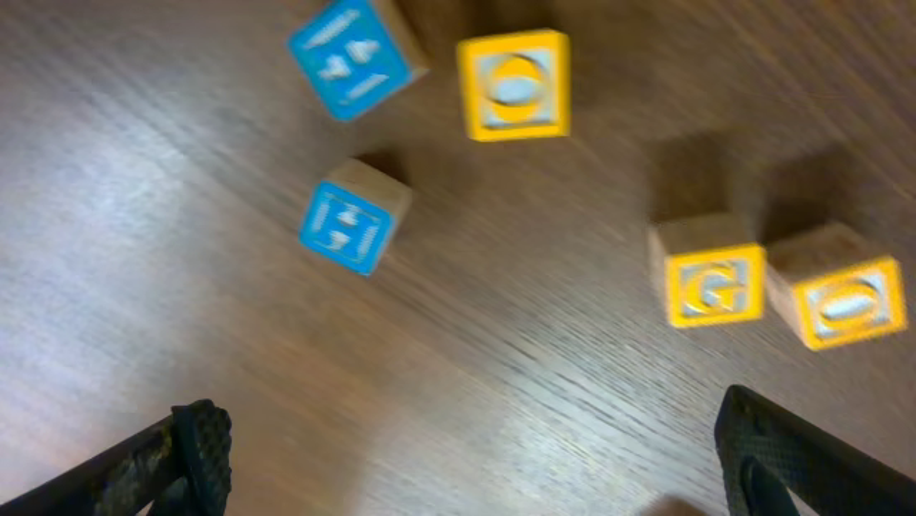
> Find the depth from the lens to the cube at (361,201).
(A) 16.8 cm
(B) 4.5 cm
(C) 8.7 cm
(A) 16.8 cm
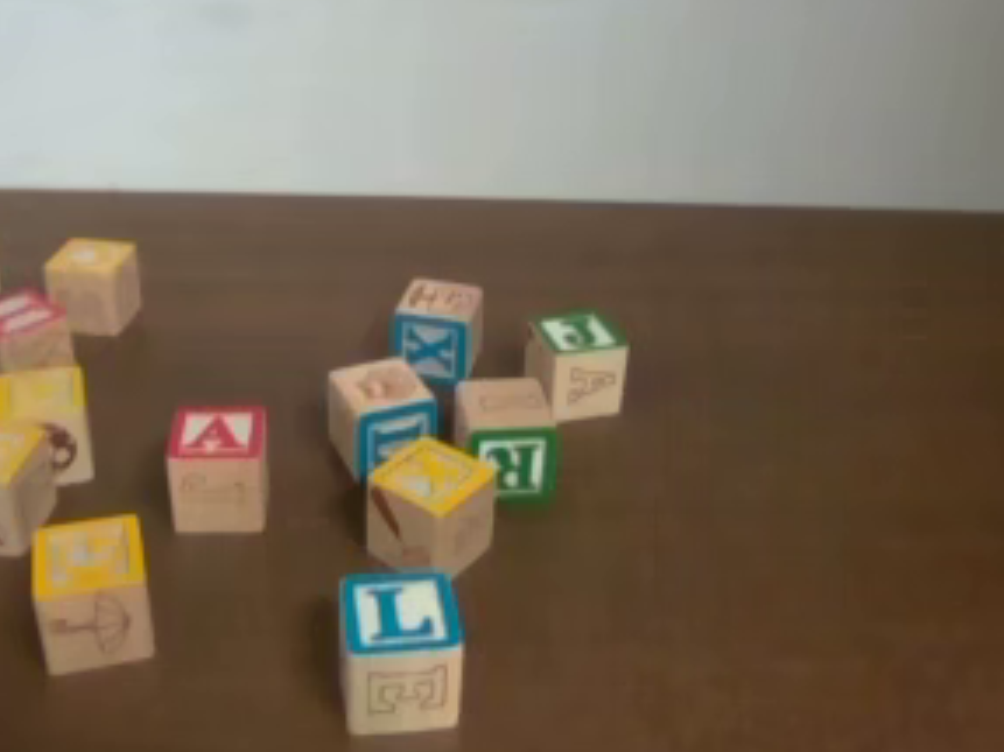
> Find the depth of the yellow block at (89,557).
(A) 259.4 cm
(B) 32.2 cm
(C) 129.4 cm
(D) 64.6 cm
(B) 32.2 cm
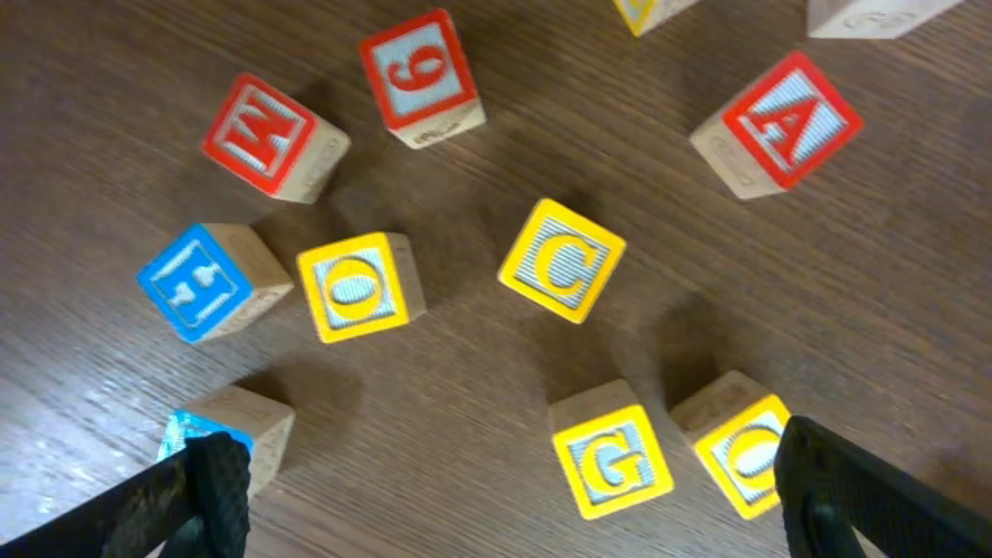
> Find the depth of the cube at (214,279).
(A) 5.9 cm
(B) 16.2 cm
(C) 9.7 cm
(B) 16.2 cm
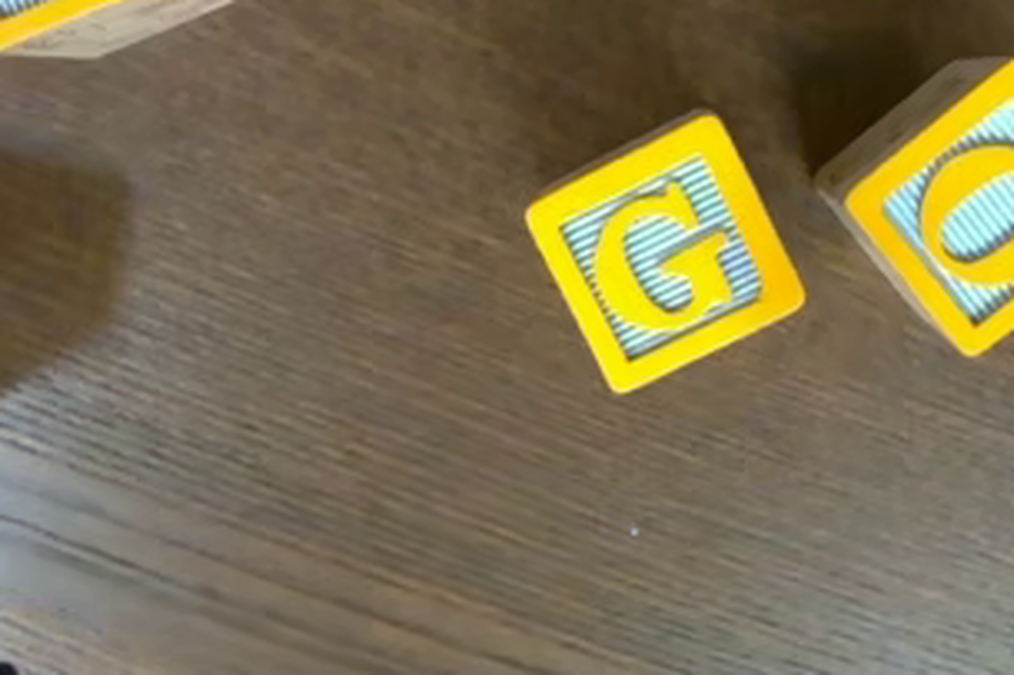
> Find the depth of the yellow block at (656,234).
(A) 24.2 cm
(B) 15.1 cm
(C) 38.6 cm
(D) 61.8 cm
(B) 15.1 cm
